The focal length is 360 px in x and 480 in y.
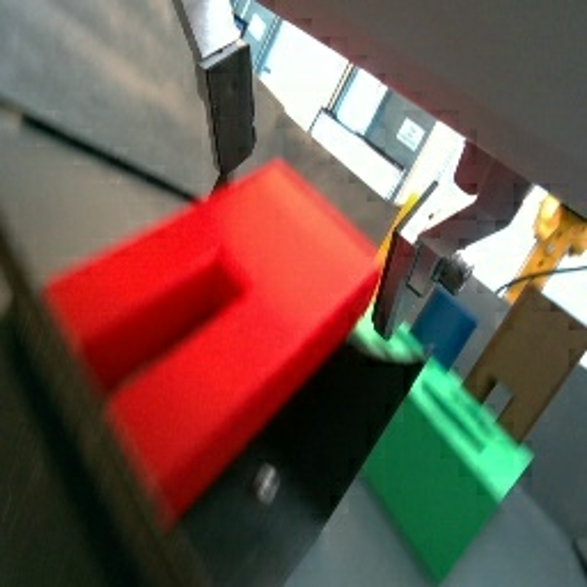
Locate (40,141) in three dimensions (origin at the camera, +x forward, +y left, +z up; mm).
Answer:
(257, 179, 83)

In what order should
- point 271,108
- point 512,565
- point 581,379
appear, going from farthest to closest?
point 271,108 → point 581,379 → point 512,565

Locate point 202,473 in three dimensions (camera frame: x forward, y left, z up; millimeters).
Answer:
(98, 23, -37)

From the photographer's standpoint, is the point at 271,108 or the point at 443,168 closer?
the point at 271,108

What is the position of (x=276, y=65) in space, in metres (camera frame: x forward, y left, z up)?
(3.882, 0.115, 1.866)

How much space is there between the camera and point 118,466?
2.76 inches

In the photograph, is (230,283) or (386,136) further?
(386,136)

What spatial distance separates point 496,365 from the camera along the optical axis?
13.42 inches

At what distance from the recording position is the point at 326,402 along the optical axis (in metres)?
0.151

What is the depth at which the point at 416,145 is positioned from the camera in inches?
134.24

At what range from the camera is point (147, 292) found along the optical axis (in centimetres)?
11.3

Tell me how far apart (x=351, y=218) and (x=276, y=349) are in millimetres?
530

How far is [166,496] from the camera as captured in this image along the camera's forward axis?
0.288ft

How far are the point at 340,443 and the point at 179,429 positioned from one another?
0.077 m

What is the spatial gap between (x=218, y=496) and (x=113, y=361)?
0.050 meters

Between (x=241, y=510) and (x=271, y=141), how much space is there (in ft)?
1.817

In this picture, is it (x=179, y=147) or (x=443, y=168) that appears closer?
(x=179, y=147)

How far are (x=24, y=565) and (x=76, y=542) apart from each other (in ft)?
0.035

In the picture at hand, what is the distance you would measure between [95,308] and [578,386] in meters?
0.568

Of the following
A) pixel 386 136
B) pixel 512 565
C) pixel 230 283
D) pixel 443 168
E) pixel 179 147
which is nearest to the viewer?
pixel 230 283

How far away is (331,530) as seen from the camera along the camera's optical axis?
0.162m

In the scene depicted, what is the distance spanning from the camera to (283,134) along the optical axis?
66.5cm

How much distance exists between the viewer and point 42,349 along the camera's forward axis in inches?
3.29
